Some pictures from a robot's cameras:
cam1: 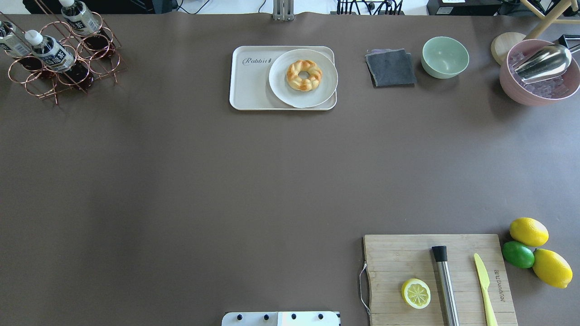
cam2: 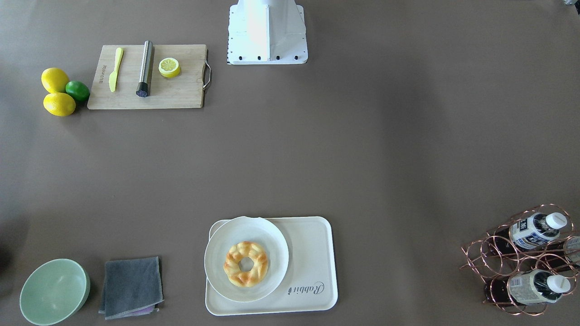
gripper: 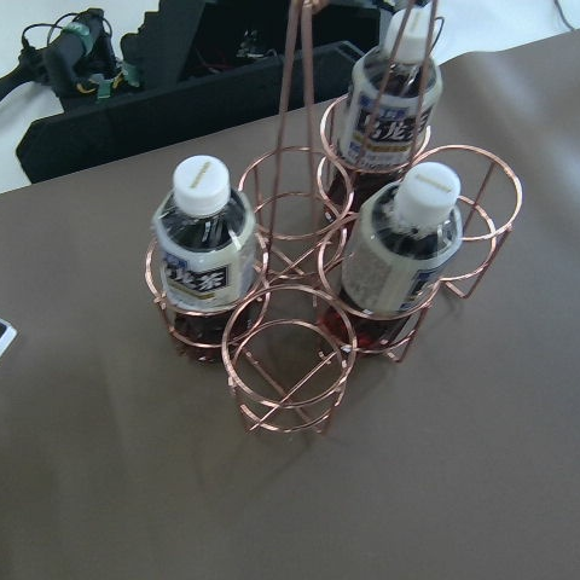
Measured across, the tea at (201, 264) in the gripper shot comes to 6 centimetres.
